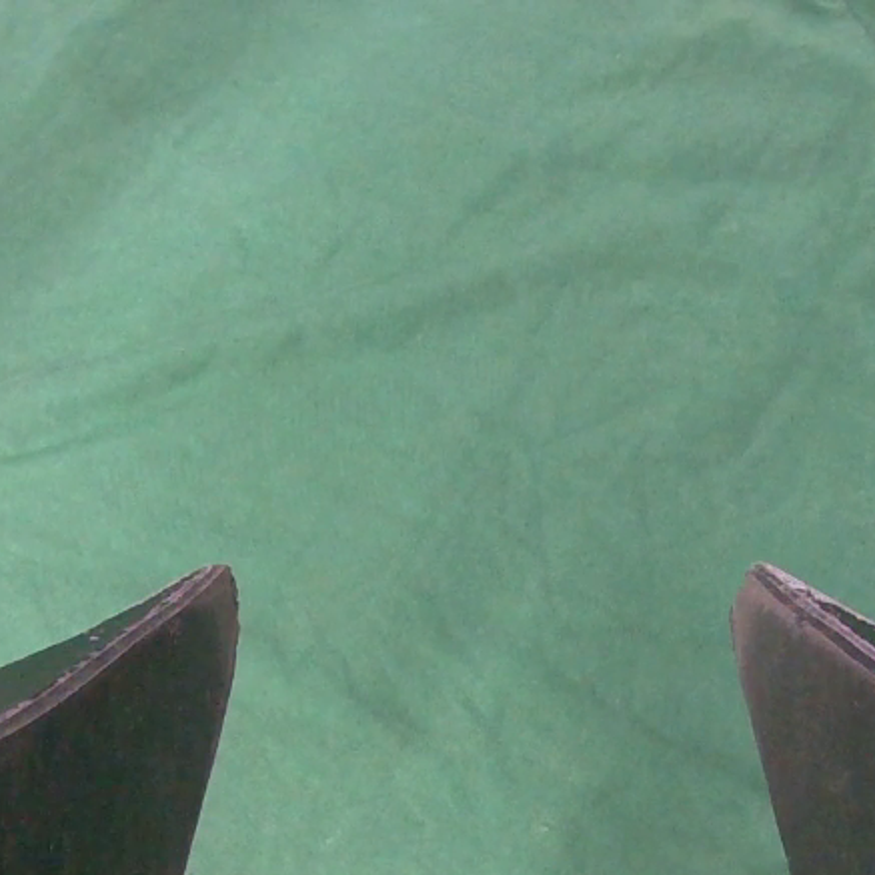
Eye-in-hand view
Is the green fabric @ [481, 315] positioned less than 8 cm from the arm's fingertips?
no
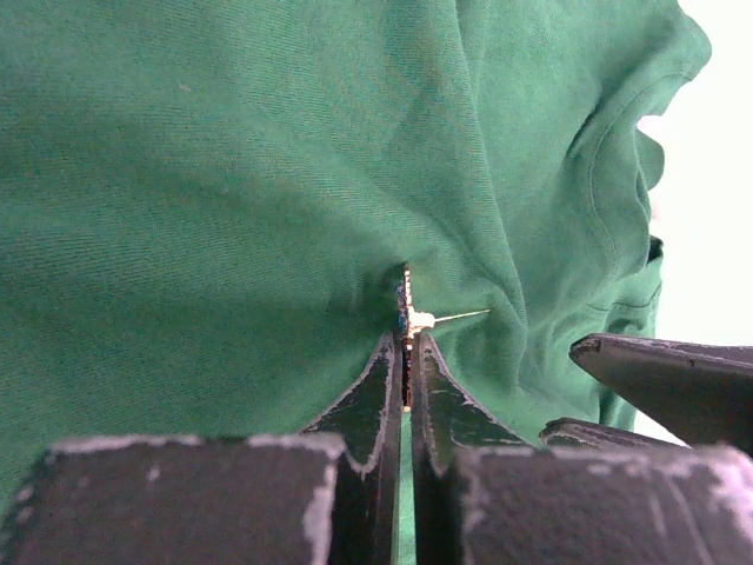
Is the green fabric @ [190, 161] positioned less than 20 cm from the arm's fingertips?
yes
